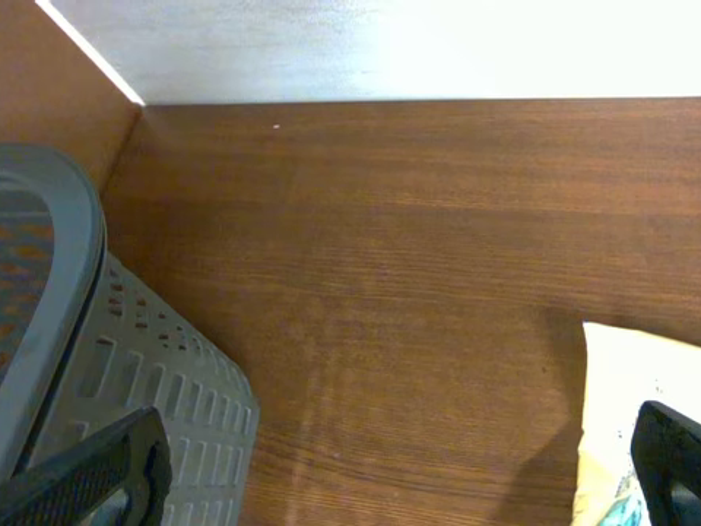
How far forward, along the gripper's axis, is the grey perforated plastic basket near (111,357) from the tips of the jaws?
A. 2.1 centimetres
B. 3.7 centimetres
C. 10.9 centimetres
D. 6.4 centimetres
C. 10.9 centimetres
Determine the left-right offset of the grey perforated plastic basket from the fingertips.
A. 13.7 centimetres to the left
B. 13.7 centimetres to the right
A. 13.7 centimetres to the left
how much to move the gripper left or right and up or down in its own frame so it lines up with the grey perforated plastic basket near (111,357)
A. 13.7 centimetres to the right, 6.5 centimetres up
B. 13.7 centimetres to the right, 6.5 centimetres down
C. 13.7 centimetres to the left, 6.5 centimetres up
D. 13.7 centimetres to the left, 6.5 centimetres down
D. 13.7 centimetres to the left, 6.5 centimetres down
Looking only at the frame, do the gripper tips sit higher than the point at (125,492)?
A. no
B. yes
B. yes
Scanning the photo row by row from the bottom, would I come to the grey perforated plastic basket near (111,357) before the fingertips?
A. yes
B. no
B. no
